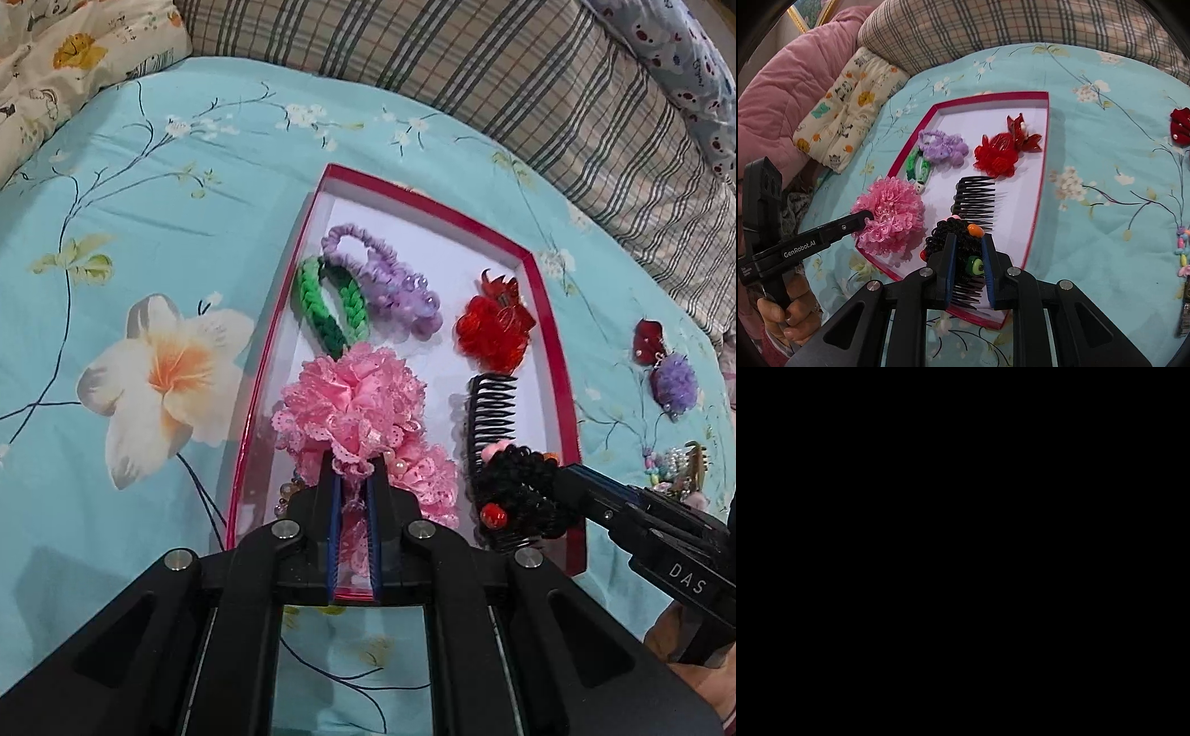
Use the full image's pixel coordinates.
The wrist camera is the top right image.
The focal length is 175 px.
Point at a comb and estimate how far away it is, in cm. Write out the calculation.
Pixel: (975, 197)
Opposite edges: (953, 198), (994, 205)
Size in the image = sqrt((994 - 953)**2 + (205 - 198)**2) = 42 px
Real size ~ 4.6 cm
Distance = focal length * real size / size in the image = 175 * 4.6 / 42 = 19.2 cm
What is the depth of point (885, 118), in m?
0.433
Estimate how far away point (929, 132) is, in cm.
25.3
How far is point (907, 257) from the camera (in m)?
0.193
